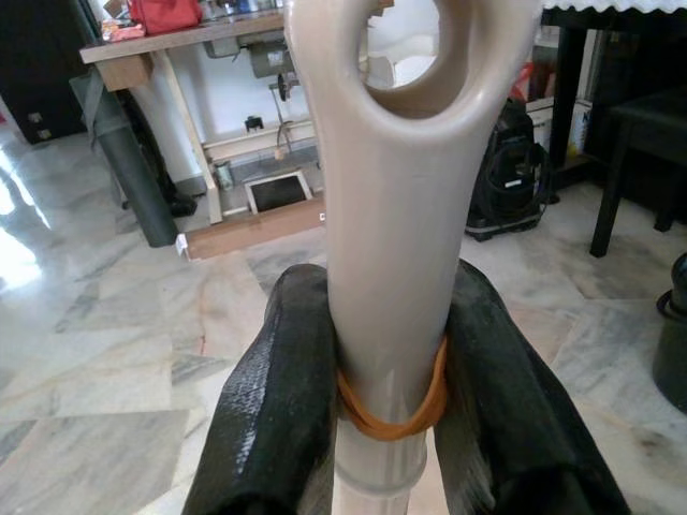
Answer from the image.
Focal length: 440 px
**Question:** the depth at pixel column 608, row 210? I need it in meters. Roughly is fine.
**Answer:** Roughly 1.16 m from the viewpoint.

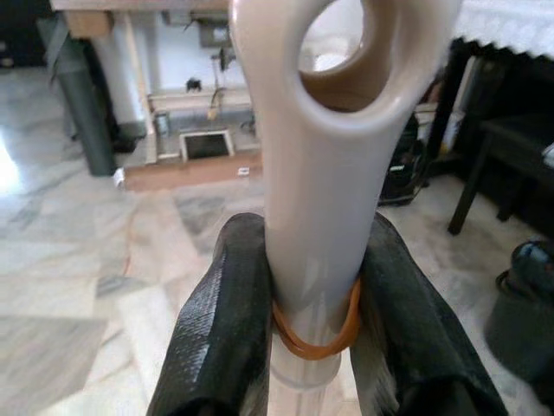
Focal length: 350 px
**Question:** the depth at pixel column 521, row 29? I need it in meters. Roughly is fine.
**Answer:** Roughly 1.00 m from the viewpoint.

